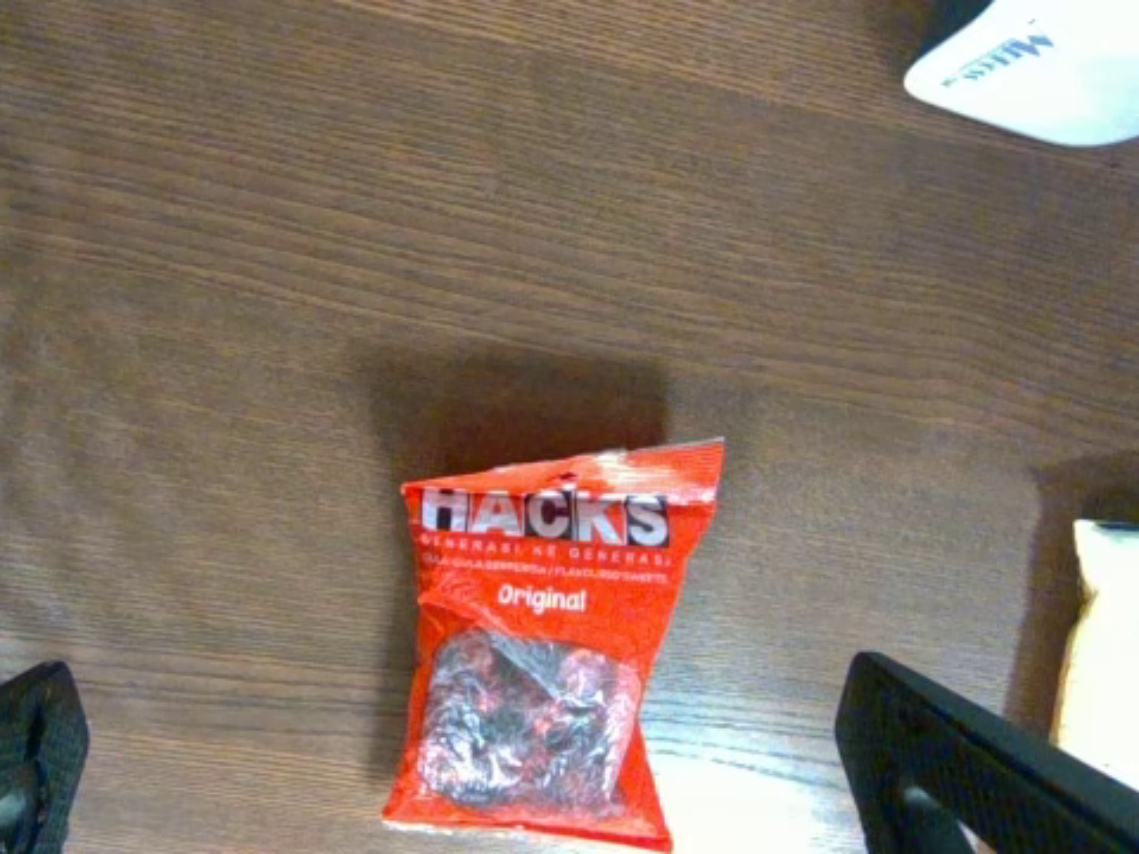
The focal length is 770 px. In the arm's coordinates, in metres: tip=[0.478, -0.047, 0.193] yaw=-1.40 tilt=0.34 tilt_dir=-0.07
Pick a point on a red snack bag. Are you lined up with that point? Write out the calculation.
Red snack bag: pixel (551, 542)
Spot straight below the gripper: (421, 451)
Error right in the picture: about 0.046 m
Error up in the picture: about -0.028 m
Picture right, in the arm's axes = (cos(yaw), sin(yaw)) = (cos(-1.40), sin(-1.40)) = (0.170, -0.985)
Picture up, in the arm's axes = (-sin(yaw), cos(yaw)) = (0.985, 0.170)
Move = error right * picture right + error up * picture up = 0.046 * (0.170, -0.985) + (-0.028) * (0.985, 0.170) = (-0.020, -0.050) m
Target = tip + move = (0.478, -0.047) + (-0.020, -0.050) = (0.458, -0.097) m
Length of the move = sqrt((-0.020)^2 + (-0.050)^2) = 0.054 m
Lined up (within 0.02 m)? 0.054 >= 0.02, so no
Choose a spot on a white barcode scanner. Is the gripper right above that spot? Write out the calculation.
White barcode scanner: pixel (1078, 72)
Spot straight below the gripper: (421, 451)
Error right in the picture: about 0.212 m
Error up in the picture: about 0.132 m
Picture right, in the arm's axes = (cos(yaw), sin(yaw)) = (cos(-1.40), sin(-1.40)) = (0.170, -0.985)
Picture up, in the arm's axes = (-sin(yaw), cos(yaw)) = (0.985, 0.170)
Move = error right * picture right + error up * picture up = 0.212 * (0.170, -0.985) + 0.132 * (0.985, 0.170) = (0.166, -0.186) m
Target = tip + move = (0.478, -0.047) + (0.166, -0.186) = (0.644, -0.233) m
Length of the move = sqrt(0.166^2 + (-0.186)^2) = 0.249 m
Lined up (within 0.02 m)? 0.249 >= 0.02, so no
